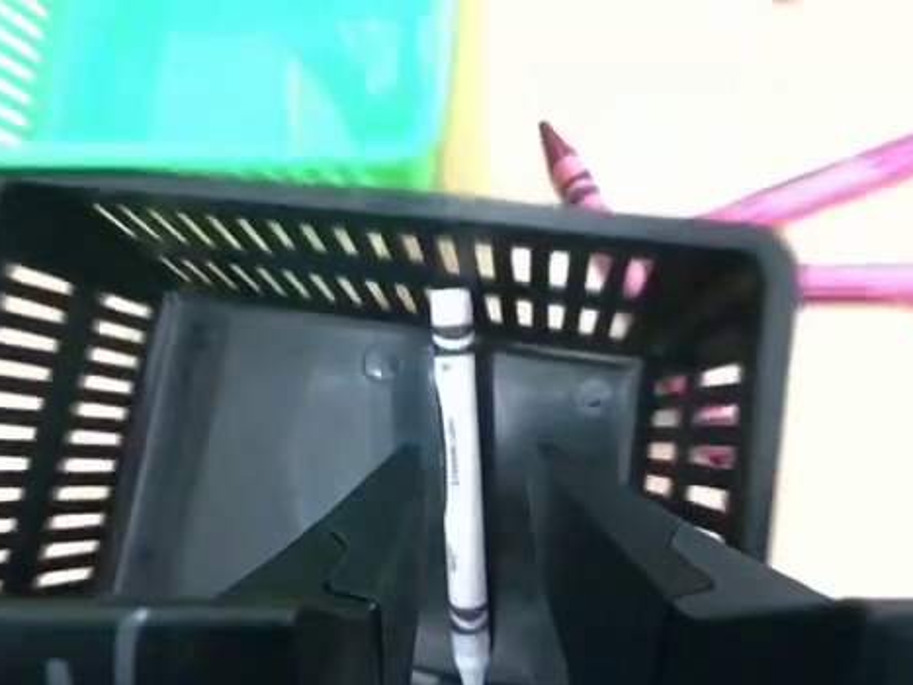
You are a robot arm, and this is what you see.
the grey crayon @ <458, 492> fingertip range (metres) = 0.028
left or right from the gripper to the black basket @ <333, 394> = left
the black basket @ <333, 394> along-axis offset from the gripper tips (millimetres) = 54
